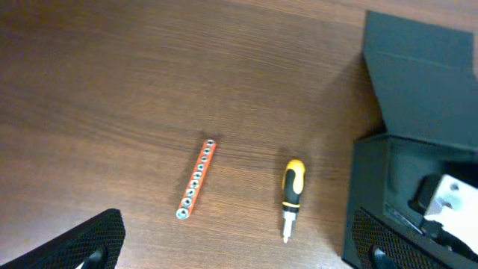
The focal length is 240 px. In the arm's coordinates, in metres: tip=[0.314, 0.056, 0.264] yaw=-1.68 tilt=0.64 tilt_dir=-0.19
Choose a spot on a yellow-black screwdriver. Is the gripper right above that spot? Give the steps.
Yellow-black screwdriver: pixel (292, 189)
Where the gripper would land: (227, 190)
Gap right in the image: about 0.090 m
Gap up in the image: about 0.003 m
Image right, in the arm's axes = (cos(yaw), sin(yaw)) = (cos(-1.68), sin(-1.68)) = (-0.109, -0.994)
Image up, in the arm's axes = (-sin(yaw), cos(yaw)) = (0.994, -0.109)
Move = gap right * image right + gap up * image up = 0.090 * (-0.109, -0.994) + 0.003 * (0.994, -0.109) = (-0.007, -0.090) m
New position = tip + move = (0.314, 0.056) + (-0.007, -0.090) = (0.307, -0.034) m
Distance to move = sqrt((-0.007)^2 + (-0.090)^2) = 0.090 m
Lined up (within 0.02 m)? 0.090 >= 0.02, so no
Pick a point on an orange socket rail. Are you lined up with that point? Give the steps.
Orange socket rail: pixel (197, 179)
Where the gripper would land: (227, 190)
Gap right in the image: about -0.045 m
Gap up in the image: about 0.016 m
Image right, in the arm's axes = (cos(yaw), sin(yaw)) = (cos(-1.68), sin(-1.68)) = (-0.109, -0.994)
Image up, in the arm's axes = (-sin(yaw), cos(yaw)) = (0.994, -0.109)
Move = gap right * image right + gap up * image up = -0.045 * (-0.109, -0.994) + 0.016 * (0.994, -0.109) = (0.021, 0.043) m
New position = tip + move = (0.314, 0.056) + (0.021, 0.043) = (0.335, 0.099) m
Distance to move = sqrt(0.021^2 + 0.043^2) = 0.048 m
Lined up (within 0.02 m)? 0.048 >= 0.02, so no
